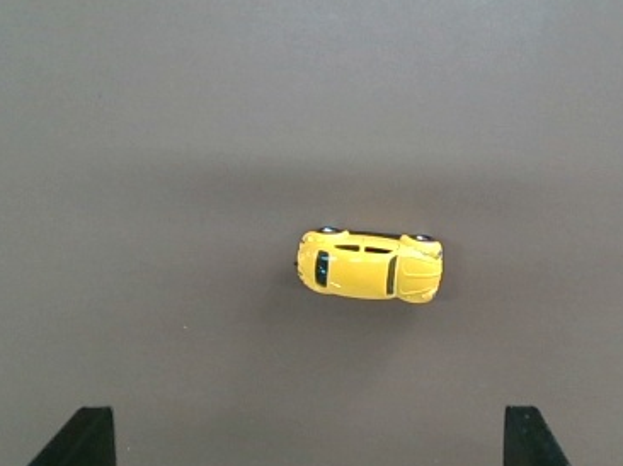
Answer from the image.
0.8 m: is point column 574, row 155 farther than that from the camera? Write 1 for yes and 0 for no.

0

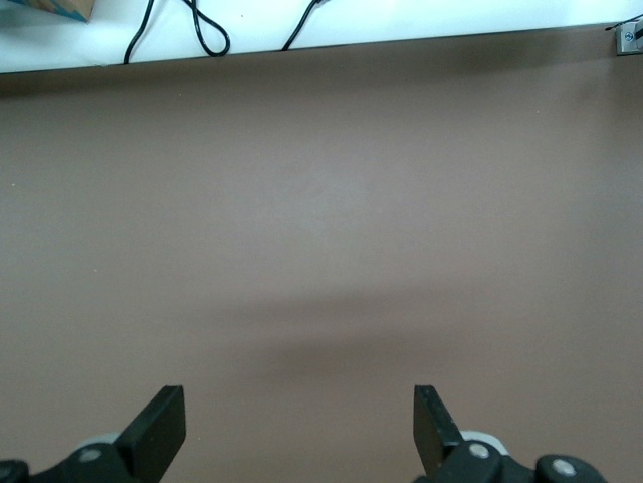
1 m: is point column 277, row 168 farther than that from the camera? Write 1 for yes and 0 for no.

0

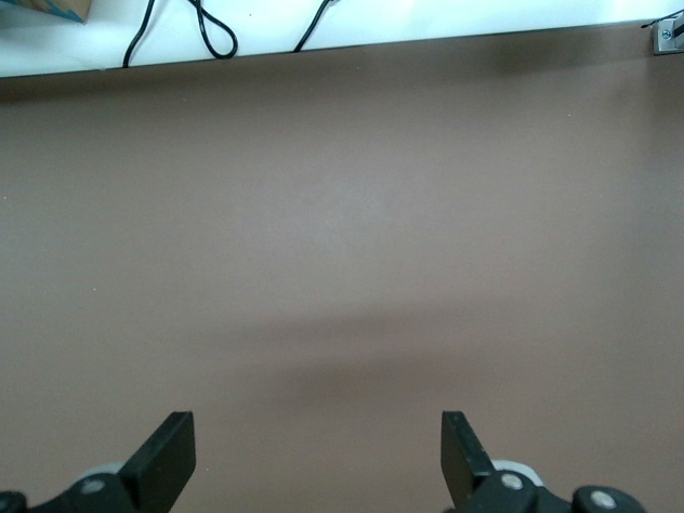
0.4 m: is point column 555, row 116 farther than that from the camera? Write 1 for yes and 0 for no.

1

